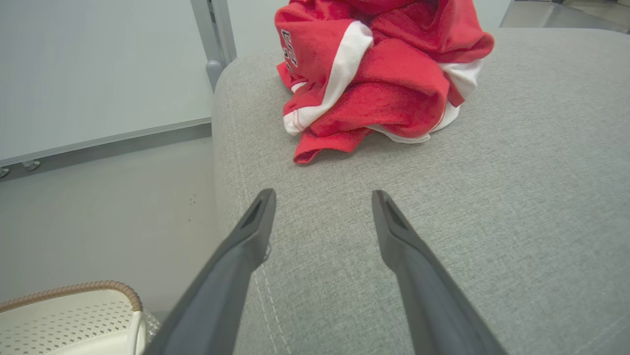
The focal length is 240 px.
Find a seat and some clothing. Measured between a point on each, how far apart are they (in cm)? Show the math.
Seat: pixel (492, 197), depth: about 17.1 cm
Clothing: pixel (389, 74), depth: about 16.4 cm
Offset in the image plane: about 11.5 cm
Depth offset = 17.1 - 16.4 = 0.7 cm
Straight-line distance = sqrt(offset in the image plane^2 + depth offset^2) = sqrt(11.5^2 + 0.7^2) = 11.5 cm
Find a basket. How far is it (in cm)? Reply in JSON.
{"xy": [74, 288], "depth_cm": 31.2}
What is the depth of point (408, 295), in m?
0.070
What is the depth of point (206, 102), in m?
0.695
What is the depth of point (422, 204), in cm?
16.8
